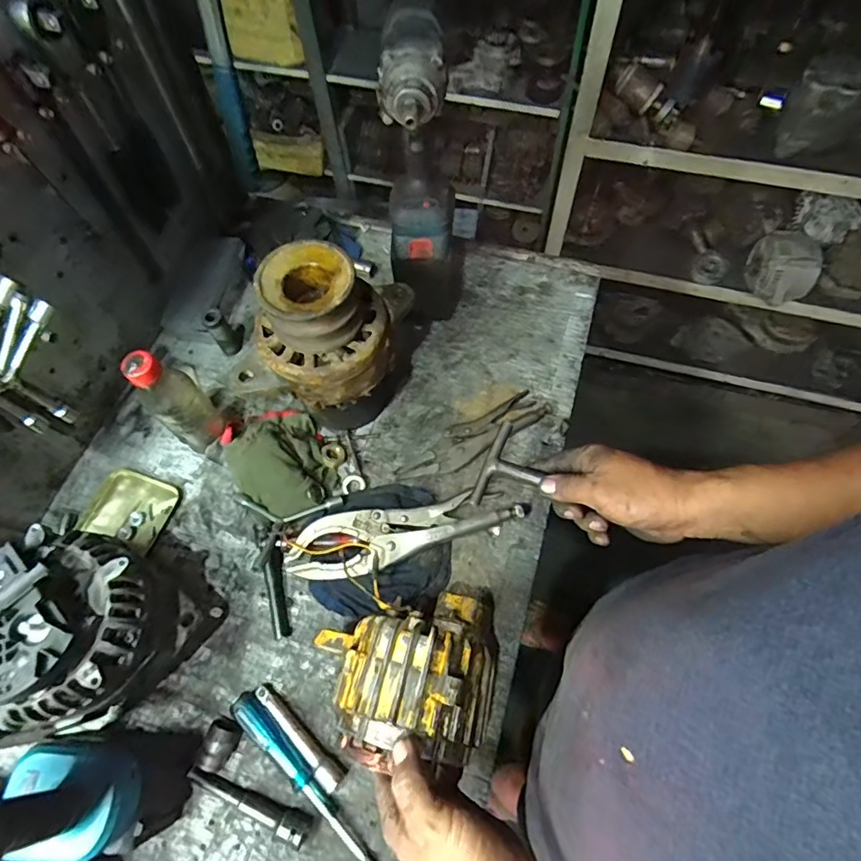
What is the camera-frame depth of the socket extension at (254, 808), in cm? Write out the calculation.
Edges: (195, 767), (308, 837)
Real size across the view ~ 12.6 cm
Size in pixels = sqrt((308 - 195)**2 + (837 - 767)**2) = 133 px
Focal length ~ 510 px
Depth = focal length * real size / size in pixels = 510 * 12.6 / 133 = 48.3 cm
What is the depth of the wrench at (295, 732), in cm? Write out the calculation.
Edges: (258, 686), (340, 785)
Real size across the view ~ 12.7 cm
Size in pixels = sqrt((340 - 258)**2 + (785 - 686)**2) = 129 px
Depth = focal length * real size / size in pixels = 510 * 12.7 / 129 = 50.2 cm
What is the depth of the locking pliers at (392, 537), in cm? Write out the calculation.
Edges: (284, 550), (528, 513)
Real size across the view ~ 27.7 cm
Size in pixels = sqrt((528 - 284)**2 + (550 - 513)**2) = 247 px
Depth = focal length * real size / size in pixels = 510 * 27.7 / 247 = 57.2 cm
